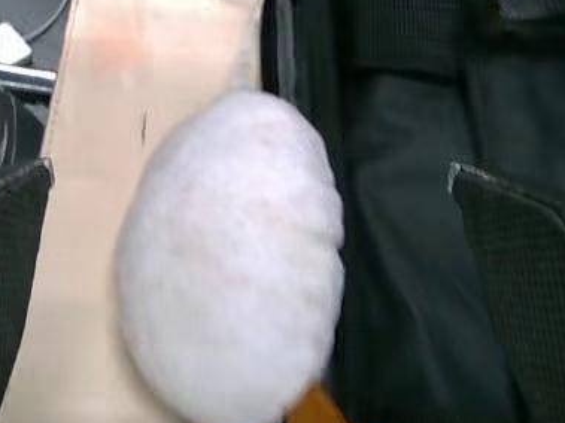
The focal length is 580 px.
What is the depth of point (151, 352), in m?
0.143
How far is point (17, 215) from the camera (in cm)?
8.5
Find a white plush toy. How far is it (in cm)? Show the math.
Pixel: (228, 270)
Opposite edges: (123, 329), (341, 281)
Size in pixels = sqrt((341 - 123)^2 + (329 - 281)^2) = 223 px
Real size: about 5.6 cm
Depth = focal length * real size / size in pixels = 580 * 5.6 / 223 = 14.6 cm
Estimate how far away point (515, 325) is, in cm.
8.2
